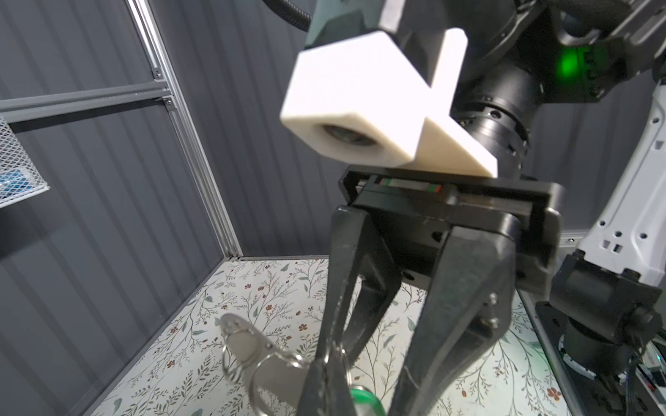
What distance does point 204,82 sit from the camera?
0.682 m

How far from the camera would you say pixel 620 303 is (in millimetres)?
304

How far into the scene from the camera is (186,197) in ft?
2.435

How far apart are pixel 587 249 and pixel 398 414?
1.156 ft

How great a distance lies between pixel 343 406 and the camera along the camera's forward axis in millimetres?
71

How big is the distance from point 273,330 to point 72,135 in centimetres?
49.8

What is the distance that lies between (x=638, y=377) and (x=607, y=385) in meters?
0.044

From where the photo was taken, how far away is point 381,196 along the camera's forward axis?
0.139 meters

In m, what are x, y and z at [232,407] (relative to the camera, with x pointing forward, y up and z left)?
(0.428, -0.287, 0.155)

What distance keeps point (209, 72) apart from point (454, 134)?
0.719 metres

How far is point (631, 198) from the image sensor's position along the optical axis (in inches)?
12.10

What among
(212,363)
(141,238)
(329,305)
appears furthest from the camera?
(141,238)

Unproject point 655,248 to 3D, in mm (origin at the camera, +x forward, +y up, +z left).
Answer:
(294, -38, -322)

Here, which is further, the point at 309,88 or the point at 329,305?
the point at 329,305

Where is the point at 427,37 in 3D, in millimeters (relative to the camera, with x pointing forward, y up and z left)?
(75, 41, -24)

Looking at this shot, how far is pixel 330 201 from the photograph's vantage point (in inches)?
29.01

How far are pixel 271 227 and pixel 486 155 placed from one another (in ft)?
2.459

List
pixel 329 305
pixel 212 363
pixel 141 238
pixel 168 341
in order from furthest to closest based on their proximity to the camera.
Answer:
pixel 141 238 → pixel 168 341 → pixel 212 363 → pixel 329 305

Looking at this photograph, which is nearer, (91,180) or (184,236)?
(91,180)

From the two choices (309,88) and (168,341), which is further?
(168,341)

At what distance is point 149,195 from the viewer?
0.641 meters

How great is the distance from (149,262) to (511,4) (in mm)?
731

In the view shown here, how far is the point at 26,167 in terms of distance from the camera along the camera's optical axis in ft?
1.146
